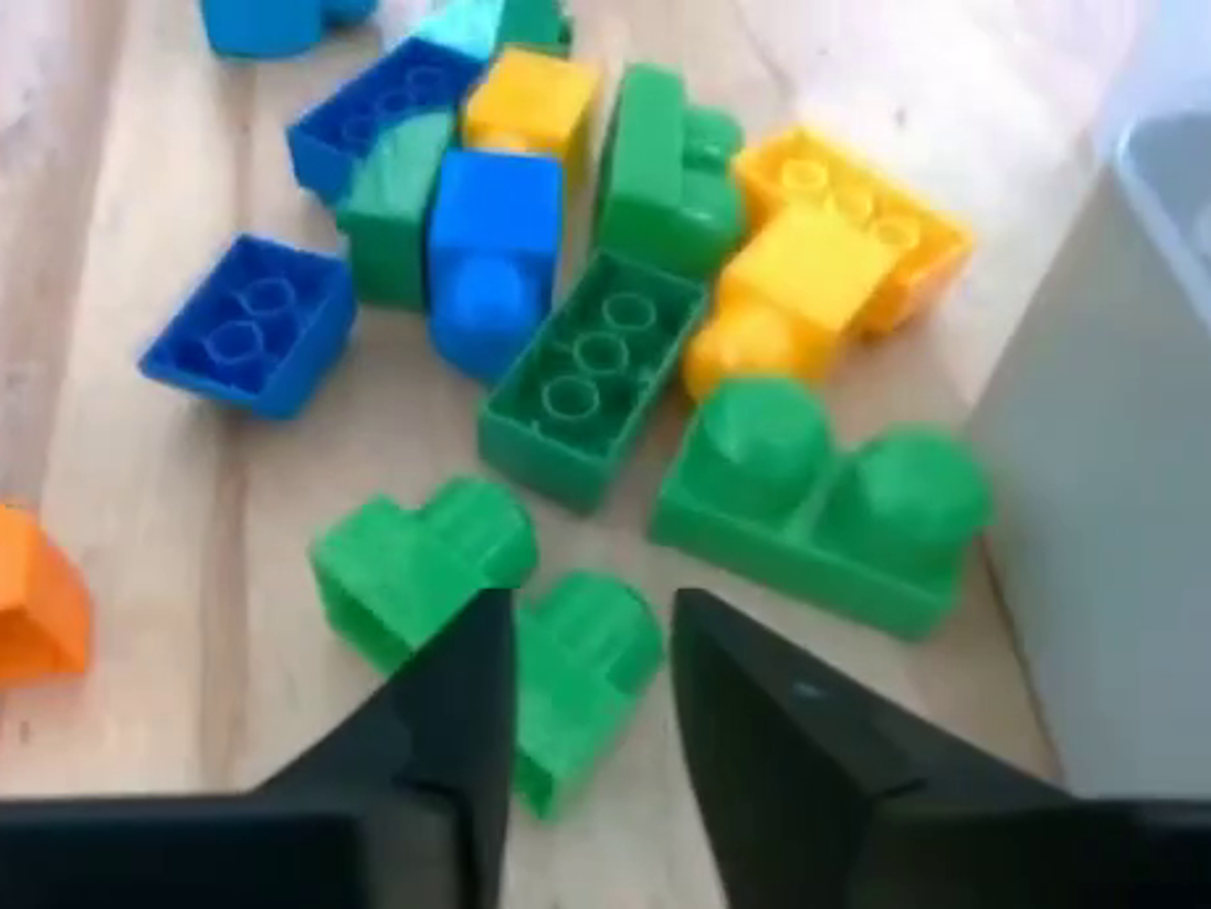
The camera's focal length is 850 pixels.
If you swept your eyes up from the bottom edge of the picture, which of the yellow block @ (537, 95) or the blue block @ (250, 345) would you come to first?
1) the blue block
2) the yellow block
1

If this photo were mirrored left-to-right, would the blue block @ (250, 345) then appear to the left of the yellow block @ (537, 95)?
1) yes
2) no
2

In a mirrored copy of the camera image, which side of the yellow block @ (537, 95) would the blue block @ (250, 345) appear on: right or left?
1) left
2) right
2

